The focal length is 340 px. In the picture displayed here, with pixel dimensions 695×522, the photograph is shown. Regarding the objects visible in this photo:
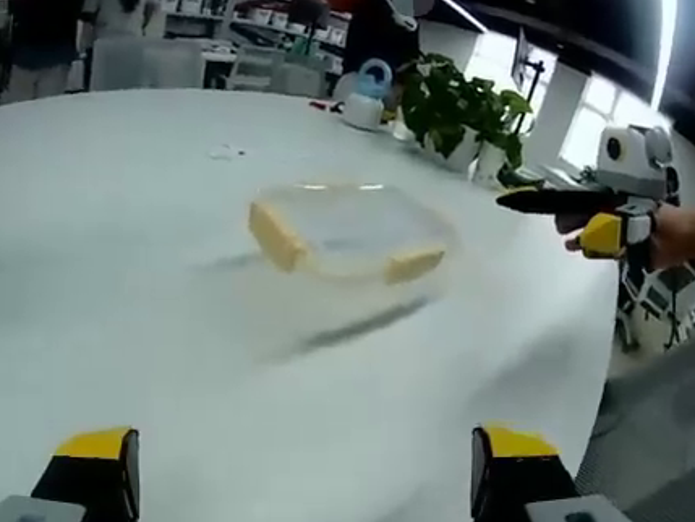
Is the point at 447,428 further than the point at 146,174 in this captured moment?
No

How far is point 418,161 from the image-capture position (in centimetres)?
82.3

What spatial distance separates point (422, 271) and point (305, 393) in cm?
12.3

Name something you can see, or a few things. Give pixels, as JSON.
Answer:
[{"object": "clear plastic food container", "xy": [345, 240]}]

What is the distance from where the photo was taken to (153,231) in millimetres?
286

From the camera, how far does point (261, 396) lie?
7.60 inches

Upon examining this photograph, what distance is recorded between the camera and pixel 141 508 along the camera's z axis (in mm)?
111

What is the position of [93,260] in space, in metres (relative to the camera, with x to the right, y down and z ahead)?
(-0.211, -0.002, 0.229)

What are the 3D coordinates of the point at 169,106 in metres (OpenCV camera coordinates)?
(-0.410, -0.369, 0.670)

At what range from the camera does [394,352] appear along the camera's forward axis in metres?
0.260

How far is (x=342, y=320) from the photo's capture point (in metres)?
0.272

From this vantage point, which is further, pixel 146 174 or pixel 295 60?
pixel 295 60

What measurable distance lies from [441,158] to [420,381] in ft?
2.450

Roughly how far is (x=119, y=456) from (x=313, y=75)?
10.132ft

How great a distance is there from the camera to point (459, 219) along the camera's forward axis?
1.831ft

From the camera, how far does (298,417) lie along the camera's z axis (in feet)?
0.620

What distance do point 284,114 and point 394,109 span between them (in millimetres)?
340

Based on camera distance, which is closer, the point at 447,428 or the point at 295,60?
the point at 447,428
